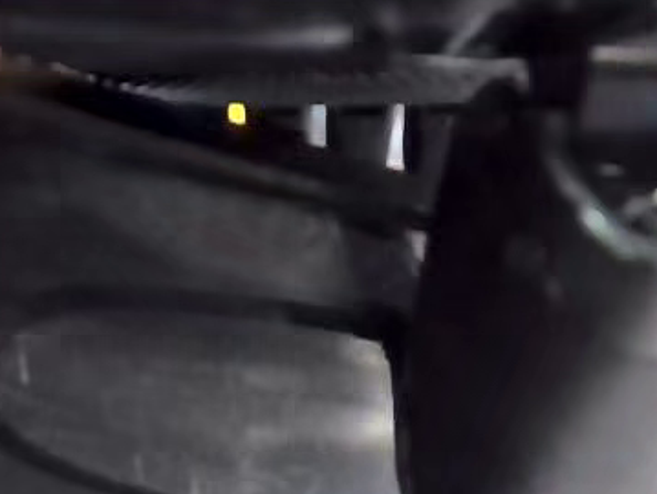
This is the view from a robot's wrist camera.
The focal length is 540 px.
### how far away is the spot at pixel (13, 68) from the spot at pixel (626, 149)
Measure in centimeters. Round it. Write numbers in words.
eight centimetres

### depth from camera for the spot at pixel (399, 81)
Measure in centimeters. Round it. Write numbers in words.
six centimetres

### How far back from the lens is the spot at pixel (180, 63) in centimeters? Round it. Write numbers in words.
six centimetres

